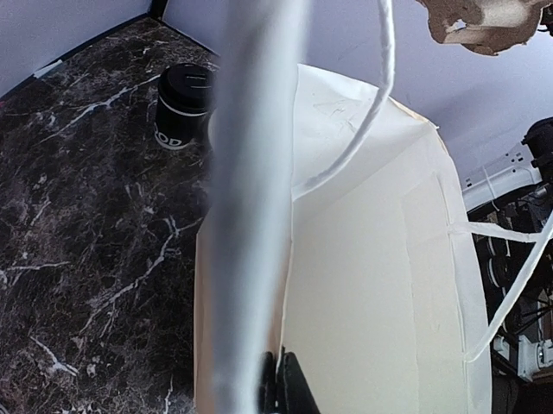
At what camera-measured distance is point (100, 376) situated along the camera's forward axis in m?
0.27

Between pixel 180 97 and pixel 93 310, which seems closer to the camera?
pixel 93 310

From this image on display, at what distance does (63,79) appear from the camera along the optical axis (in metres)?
0.40

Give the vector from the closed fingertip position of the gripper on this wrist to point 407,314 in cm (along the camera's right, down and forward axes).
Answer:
(8.2, 1.1, 6.8)

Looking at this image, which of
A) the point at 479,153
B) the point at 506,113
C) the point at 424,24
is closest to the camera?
the point at 424,24

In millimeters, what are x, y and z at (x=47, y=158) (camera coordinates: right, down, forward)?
(-317, -72, 337)

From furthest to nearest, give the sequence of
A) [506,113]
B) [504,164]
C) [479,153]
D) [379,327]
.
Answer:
[479,153] → [506,113] → [504,164] → [379,327]

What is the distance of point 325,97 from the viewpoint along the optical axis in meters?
0.15

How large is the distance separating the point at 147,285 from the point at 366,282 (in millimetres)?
265

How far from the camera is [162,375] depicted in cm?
30.1

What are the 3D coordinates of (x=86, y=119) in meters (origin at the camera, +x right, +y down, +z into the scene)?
(-0.287, -0.140, 0.392)

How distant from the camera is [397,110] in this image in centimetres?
15.9

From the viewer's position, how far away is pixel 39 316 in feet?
0.85

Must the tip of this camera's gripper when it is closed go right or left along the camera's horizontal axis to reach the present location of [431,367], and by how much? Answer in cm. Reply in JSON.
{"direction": "right", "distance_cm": 8.5}

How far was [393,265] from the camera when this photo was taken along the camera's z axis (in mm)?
185

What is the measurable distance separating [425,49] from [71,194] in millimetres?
679

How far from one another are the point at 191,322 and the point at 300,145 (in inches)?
10.71

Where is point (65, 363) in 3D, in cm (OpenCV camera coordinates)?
(-23.4, 17.8, 25.1)

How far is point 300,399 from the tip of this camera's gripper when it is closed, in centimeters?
3.0

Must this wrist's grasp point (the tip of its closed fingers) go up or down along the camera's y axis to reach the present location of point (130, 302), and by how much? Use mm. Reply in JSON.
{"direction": "down", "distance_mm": 61}

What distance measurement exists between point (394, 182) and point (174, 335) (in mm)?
301

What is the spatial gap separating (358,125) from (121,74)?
0.47m

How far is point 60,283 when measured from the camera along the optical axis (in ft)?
0.94

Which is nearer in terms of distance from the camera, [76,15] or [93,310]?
[93,310]

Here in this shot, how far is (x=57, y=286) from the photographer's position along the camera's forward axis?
28.5cm

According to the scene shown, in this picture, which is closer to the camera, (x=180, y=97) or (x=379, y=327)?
(x=379, y=327)

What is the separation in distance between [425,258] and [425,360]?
6.1 centimetres
